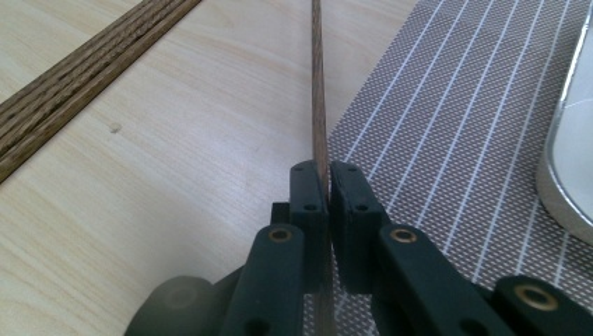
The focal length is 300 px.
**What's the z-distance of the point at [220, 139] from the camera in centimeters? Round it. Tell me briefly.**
Close to 14 centimetres.

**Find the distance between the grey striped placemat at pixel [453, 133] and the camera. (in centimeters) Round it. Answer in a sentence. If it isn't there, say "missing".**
It's 14 centimetres away.

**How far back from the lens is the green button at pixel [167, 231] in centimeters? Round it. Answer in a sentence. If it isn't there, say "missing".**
missing

